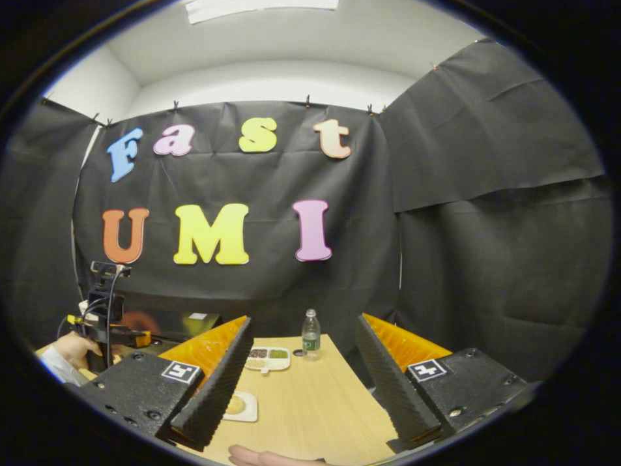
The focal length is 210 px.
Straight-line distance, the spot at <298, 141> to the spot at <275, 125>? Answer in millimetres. 183
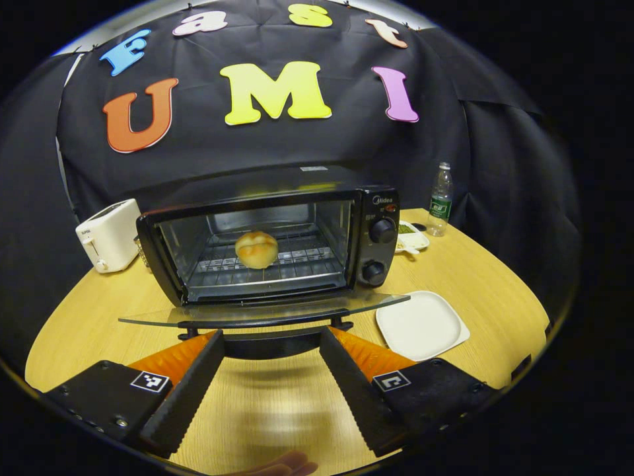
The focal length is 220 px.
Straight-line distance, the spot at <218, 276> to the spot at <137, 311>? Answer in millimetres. 183
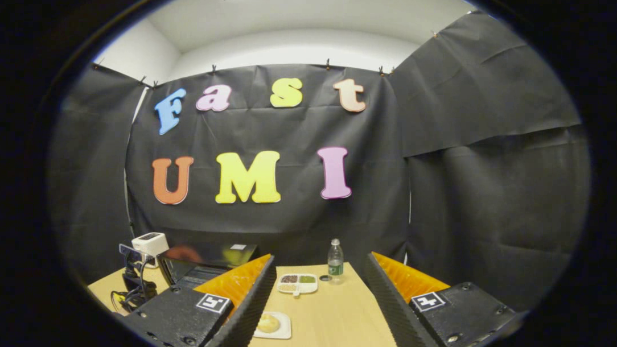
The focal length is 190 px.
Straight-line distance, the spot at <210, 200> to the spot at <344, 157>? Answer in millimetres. 809
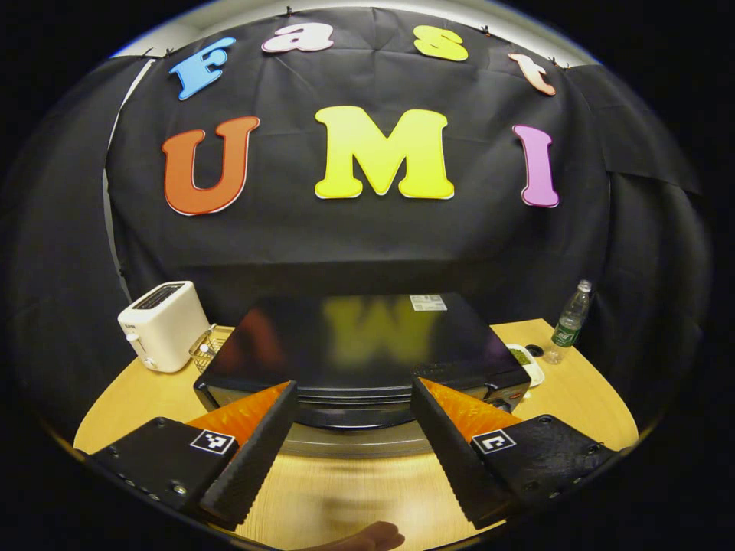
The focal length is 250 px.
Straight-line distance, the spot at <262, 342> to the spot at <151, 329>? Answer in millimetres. 282
